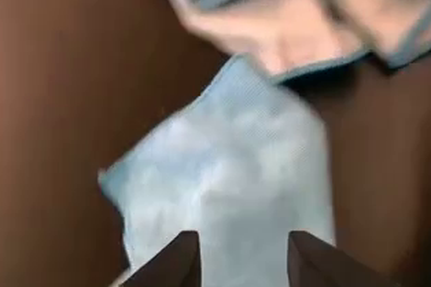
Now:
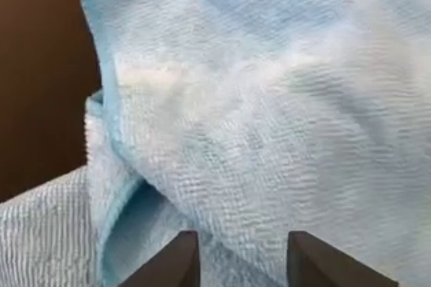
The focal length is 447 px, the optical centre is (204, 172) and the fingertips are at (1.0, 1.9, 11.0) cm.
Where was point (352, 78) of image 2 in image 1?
[234, 186]
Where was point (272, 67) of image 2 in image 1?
[197, 192]
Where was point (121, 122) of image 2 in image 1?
[137, 246]
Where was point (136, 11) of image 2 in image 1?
[131, 185]
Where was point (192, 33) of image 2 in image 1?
[159, 186]
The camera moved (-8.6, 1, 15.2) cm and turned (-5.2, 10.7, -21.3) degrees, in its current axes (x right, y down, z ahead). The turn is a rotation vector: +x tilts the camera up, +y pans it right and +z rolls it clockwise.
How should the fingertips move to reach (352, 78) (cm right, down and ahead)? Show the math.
Match in image 1: (234, 186)
Lens distortion: small
Without the rotation = (234, 186) rotated by (5.2, -10.7, 21.3) degrees = (152, 141)
Parallax in x = 152 − 352 = -200 px
Pixels from centre = 152 − 204 = -52 px
Depth = (focal length × move right − pixels from centre × move ahead) ÷ parallax = (447 × (-8.6) − (-52) × 15.2) ÷ (-200) = (-3844.2 − (-790.4)) ÷ (-200) = -3053.8 ÷ (-200) = 15.3 cm
Right of the camera = (x − centre x) × depth ÷ focal length = (352 − 204) × 15.3 ÷ 447 = 5.1 cm
Down from the camera = (y − centre y) × depth ÷ focal length = (78 − 172) × 15.3 ÷ 447 = -3.2 cm
Offset = (right, down, depth) − fingertips = (5.1, -3.2, 15.3) − (1.0, 1.9, 11.0) = (4.1, -5.1, 4.3) cm
Would closing now pinch that exact spot? no
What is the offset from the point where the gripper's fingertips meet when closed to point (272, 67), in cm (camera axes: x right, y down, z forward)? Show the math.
Match in image 1: (197, 192)
Lens distortion: small
Without the rotation = (197, 192) rotated by (5.2, -10.7, 21.3) degrees = (115, 133)
Parallax in x = 115 − 272 = -157 px
Pixels from centre = 115 − 204 = -89 px
Depth = (focal length × move right − pixels from centre × move ahead) ÷ parallax = (447 × (-8.6) − (-89) × 15.2) ÷ (-157) = (-3844.2 − (-1352.8)) ÷ (-157) = -2491.4 ÷ (-157) = 15.9 cm
Right of the camera = (x − centre x) × depth ÷ focal length = (272 − 204) × 15.9 ÷ 447 = 2.4 cm
Down from the camera = (y − centre y) × depth ÷ focal length = (67 − 172) × 15.9 ÷ 447 = -3.7 cm
Offset = (right, down, depth) − fingertips = (2.4, -3.7, 15.9) − (1.0, 1.9, 11.0) = (1.4, -5.6, 4.9) cm
Would closing now pinch that exact spot? no
